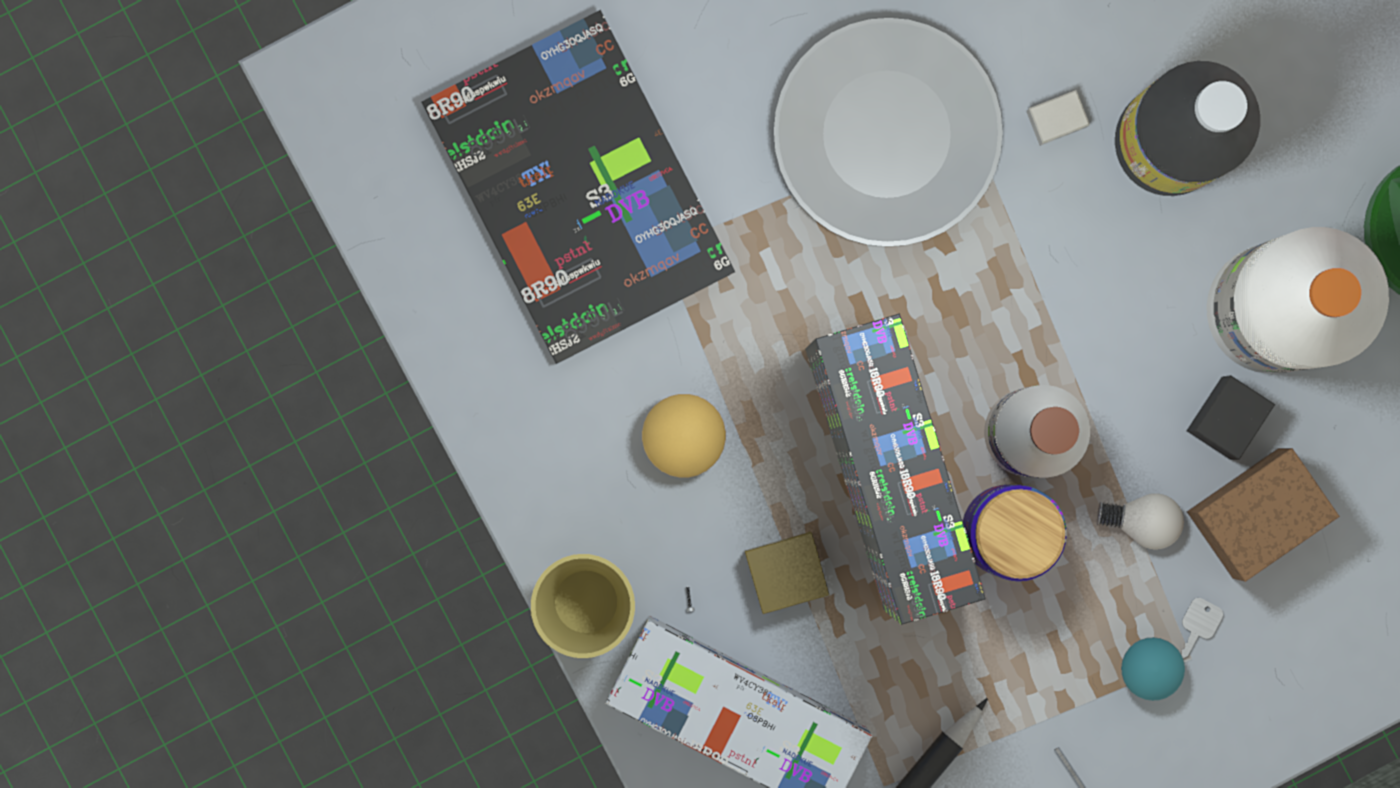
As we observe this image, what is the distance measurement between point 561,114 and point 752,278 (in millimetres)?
171

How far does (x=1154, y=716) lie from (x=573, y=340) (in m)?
0.470

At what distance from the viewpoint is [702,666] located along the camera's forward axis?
114.86 inches

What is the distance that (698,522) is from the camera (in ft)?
9.883

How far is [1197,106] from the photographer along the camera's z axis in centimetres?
271.8

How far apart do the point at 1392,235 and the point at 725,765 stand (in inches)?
22.58

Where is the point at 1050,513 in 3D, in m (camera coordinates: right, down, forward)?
(0.228, 0.078, 2.878)

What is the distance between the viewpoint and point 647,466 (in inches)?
118.62

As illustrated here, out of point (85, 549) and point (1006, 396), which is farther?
point (85, 549)

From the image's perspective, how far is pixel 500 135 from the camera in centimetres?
300.2

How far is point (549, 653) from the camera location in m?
3.913

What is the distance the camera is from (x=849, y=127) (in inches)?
118.56

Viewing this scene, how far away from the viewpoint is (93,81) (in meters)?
3.920

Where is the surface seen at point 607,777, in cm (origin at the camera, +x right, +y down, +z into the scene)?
(-8.2, 33.9, 391.1)

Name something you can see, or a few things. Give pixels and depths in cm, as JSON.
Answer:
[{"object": "key", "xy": [1200, 622], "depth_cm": 300.7}, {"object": "plate", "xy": [888, 132], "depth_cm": 301.1}]

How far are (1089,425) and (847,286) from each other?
227 mm

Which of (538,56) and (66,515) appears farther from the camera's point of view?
(66,515)
